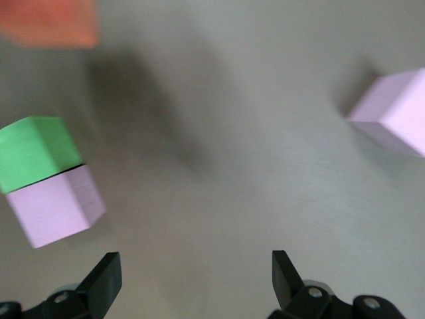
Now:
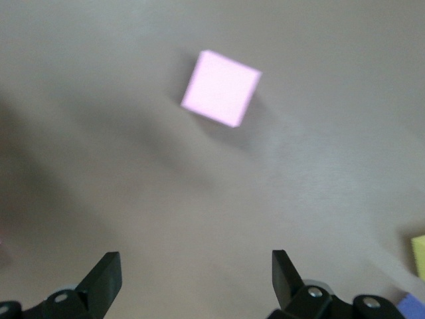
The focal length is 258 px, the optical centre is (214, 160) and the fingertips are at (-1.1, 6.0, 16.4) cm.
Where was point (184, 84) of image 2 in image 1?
[356, 93]
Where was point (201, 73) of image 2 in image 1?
[415, 93]
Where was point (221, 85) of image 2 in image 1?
out of view
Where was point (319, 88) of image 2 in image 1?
out of view
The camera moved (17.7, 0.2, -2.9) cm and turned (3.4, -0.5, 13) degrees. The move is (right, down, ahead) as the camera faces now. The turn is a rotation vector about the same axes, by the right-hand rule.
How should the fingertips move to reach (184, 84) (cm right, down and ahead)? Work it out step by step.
Same point in image 1: (356, 93)
Lens distortion: small
Corrected for the turn = (356, 93) rotated by (-3.4, 0.5, -13) degrees = (340, 79)
Disparity in x = 340 - 184 = 156 px
Pixels from centre = 340 - 214 = 126 px
Depth = (focal length · move right - pixels from centre · move ahead) / disparity = (258 · 17.7 - 126 · (-2.9)) / 156 = (4566.6 - (-365.4)) / 156 = 4932 / 156 = 31.6 cm
Right of the camera = (x - centre x) · depth / focal length = (184 - 214) · 31.6 / 258 = -3.7 cm
Down from the camera = (y - centre y) · depth / focal length = (84 - 160) · 31.6 / 258 = -9.3 cm
Offset = (right, down, depth) - fingertips = (-3.7, -9.3, 31.6) - (-1.1, 6.0, 16.4) = (-2.6, -15.3, 15.2) cm
Between the fingers? no
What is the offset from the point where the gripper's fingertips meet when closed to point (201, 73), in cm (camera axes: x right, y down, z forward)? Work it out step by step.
Same point in image 1: (415, 93)
Lens distortion: small
Corrected for the turn = (415, 93) rotated by (-3.4, 0.5, -13) degrees = (397, 66)
Disparity in x = 397 - 201 = 196 px
Pixels from centre = 397 - 214 = 183 px
Depth = (focal length · move right - pixels from centre · move ahead) / disparity = (258 · 17.7 - 183 · (-2.9)) / 196 = (4566.6 - (-530.7)) / 196 = 5097.3 / 196 = 26.0 cm
Right of the camera = (x - centre x) · depth / focal length = (201 - 214) · 26.0 / 258 = -1.3 cm
Down from the camera = (y - centre y) · depth / focal length = (73 - 160) · 26.0 / 258 = -8.8 cm
Offset = (right, down, depth) - fingertips = (-1.3, -8.8, 26.0) - (-1.1, 6.0, 16.4) = (-0.2, -14.8, 9.6) cm
Between the fingers? no
